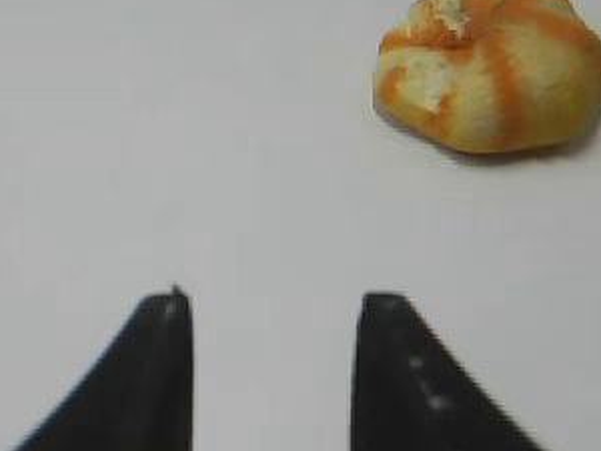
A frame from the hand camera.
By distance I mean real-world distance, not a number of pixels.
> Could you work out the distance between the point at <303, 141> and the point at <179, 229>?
roughly 6.9 centimetres
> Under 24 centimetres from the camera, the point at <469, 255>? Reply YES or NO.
NO
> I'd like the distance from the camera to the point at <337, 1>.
roughly 48.5 centimetres
